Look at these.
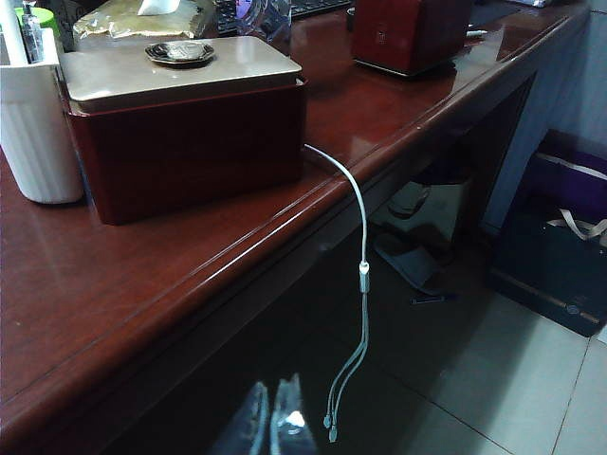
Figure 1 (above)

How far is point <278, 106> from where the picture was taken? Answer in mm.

310 millimeters.

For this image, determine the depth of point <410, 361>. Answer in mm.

1112 millimeters.

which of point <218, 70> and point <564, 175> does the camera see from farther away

Point <564, 175>.

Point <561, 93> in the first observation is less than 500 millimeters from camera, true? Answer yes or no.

No.

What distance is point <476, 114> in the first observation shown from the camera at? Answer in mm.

553 millimeters.

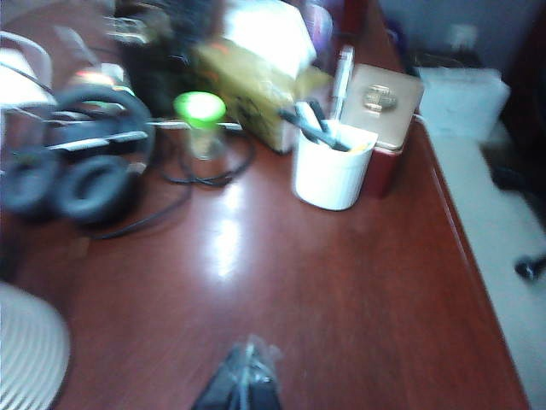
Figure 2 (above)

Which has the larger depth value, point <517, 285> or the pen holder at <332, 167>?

Point <517, 285>.

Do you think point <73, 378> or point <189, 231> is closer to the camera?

Point <73, 378>.

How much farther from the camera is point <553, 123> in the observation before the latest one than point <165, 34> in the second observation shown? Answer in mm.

684 millimeters.

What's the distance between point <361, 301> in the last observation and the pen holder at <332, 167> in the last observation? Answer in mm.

150 millimeters.

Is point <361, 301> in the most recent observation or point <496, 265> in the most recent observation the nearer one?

Point <361, 301> in the most recent observation.

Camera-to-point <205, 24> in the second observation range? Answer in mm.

568 millimeters.

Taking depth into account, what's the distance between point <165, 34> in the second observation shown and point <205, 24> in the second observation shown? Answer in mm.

81 millimeters.

